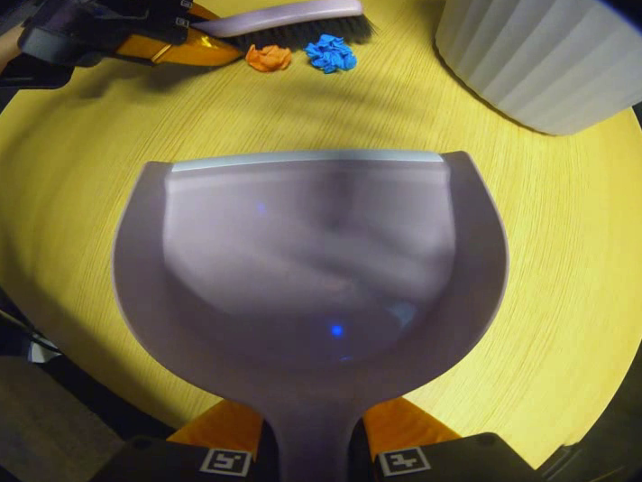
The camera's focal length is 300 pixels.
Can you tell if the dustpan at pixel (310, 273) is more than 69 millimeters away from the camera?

yes

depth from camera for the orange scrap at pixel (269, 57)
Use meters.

about 0.197 meters

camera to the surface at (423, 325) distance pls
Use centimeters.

about 14.5 centimeters

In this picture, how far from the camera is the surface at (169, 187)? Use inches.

about 6.7 inches

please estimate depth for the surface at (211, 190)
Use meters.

about 0.171 meters

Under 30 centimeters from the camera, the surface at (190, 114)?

yes

